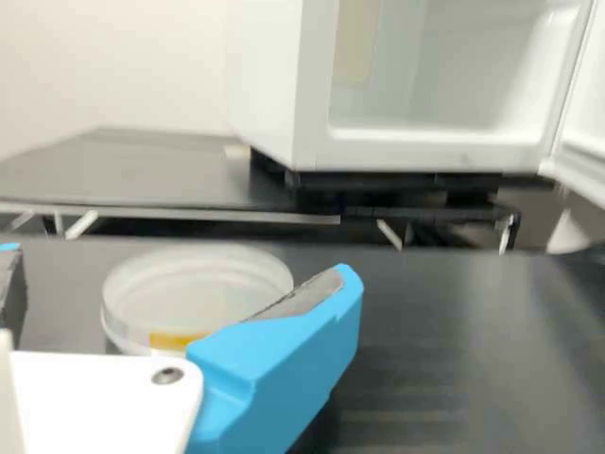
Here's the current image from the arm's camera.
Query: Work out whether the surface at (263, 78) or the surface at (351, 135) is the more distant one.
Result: the surface at (263, 78)
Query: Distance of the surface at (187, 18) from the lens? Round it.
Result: roughly 95 cm
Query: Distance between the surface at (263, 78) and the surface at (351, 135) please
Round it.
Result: roughly 13 cm
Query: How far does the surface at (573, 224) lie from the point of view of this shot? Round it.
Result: roughly 42 cm
